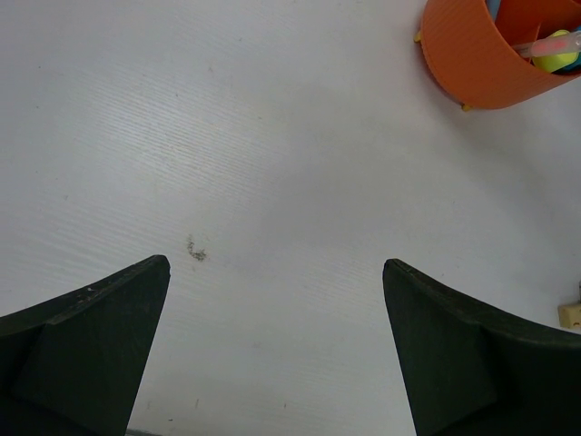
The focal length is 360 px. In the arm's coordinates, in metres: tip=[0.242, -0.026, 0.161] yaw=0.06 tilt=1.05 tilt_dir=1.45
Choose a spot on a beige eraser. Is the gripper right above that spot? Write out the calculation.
Beige eraser: at (569, 313)
Going straight down, the gripper lands at: (226, 268)
Offset right in the image ~ 0.361 m
Offset up in the image ~ -0.047 m
Image right, in the arm's axes = (cos(yaw), sin(yaw)) = (cos(0.06), sin(0.06)) = (0.998, 0.060)
Image up, in the arm's axes = (-sin(yaw), cos(yaw)) = (-0.060, 0.998)
Move = offset right * image right + offset up * image up = 0.361 * (0.998, 0.060) + (-0.047) * (-0.060, 0.998) = (0.363, -0.025) m
Goal = tip + move = (0.242, -0.026) + (0.363, -0.025) = (0.605, -0.051) m
Length of the move = sqrt(0.363**2 + (-0.025)**2) = 0.364 m
Lined up (within 0.02 m)? 0.364 >= 0.02, so no
